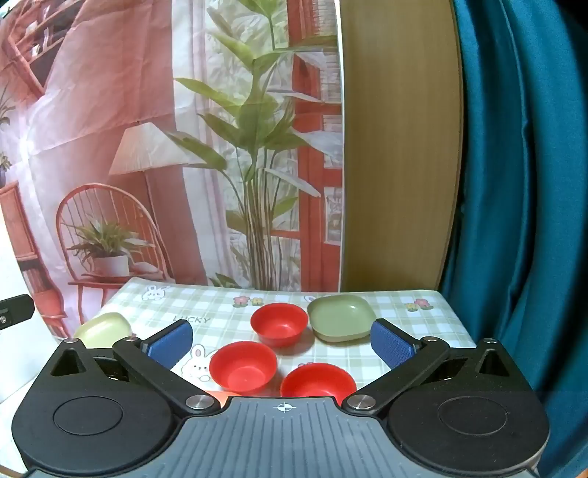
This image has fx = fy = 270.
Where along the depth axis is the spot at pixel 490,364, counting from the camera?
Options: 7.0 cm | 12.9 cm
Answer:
7.0 cm
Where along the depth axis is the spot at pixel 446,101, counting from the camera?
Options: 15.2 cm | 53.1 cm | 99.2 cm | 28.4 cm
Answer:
53.1 cm
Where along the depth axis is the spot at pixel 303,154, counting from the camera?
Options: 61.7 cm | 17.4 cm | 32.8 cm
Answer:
61.7 cm
